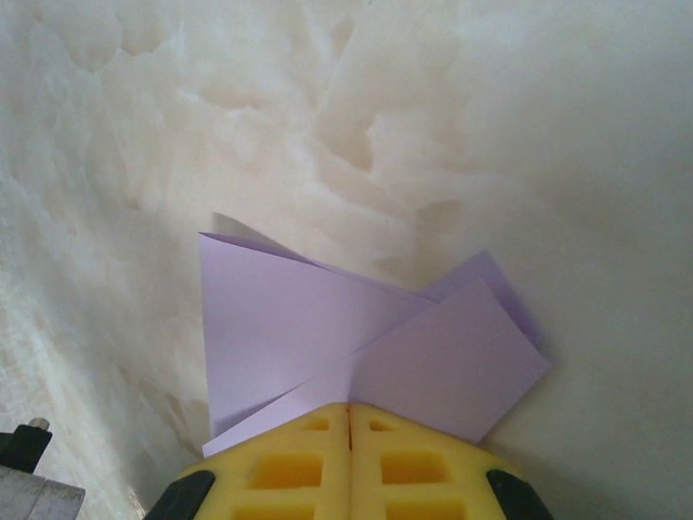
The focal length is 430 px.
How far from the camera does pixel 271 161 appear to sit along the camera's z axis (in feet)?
0.297

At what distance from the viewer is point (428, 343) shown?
0.250 feet

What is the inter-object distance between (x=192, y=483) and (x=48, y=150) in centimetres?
16.0

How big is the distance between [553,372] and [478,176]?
3.2 centimetres

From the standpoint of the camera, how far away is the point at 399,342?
0.080m

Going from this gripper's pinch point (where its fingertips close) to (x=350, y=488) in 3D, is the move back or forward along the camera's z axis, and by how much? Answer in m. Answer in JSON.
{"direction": "back", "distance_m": 0.033}

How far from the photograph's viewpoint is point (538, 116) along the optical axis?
0.188 ft

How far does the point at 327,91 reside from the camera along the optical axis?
0.254 ft

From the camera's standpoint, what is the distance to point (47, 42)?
0.143 meters

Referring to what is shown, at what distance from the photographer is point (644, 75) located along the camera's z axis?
4.9 cm

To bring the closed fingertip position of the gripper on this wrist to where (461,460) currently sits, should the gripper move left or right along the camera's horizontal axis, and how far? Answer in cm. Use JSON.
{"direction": "right", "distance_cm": 1.7}

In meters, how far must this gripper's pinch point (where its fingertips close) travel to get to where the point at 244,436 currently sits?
0.039

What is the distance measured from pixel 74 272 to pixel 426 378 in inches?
6.45

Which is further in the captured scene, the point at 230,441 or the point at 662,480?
the point at 230,441

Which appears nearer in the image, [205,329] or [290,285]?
[290,285]

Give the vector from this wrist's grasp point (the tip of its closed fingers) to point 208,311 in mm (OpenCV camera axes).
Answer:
(-38, -23, 22)

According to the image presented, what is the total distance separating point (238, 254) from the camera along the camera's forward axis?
10.2 cm

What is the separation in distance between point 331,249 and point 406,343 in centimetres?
2.4

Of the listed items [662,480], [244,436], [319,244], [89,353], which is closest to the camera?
[662,480]

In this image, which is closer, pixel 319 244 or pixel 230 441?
pixel 319 244

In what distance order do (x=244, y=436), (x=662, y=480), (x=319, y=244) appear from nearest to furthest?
(x=662, y=480) → (x=319, y=244) → (x=244, y=436)

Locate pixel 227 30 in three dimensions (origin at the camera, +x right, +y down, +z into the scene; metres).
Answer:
(-0.025, -0.049, 0.089)

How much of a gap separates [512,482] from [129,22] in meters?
0.134

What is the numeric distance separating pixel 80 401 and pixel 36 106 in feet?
0.462

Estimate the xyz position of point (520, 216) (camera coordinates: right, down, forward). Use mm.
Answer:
(25, -7, 62)

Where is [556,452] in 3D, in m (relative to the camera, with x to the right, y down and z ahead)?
(0.033, 0.030, 0.067)

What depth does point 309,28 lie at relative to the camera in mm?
77
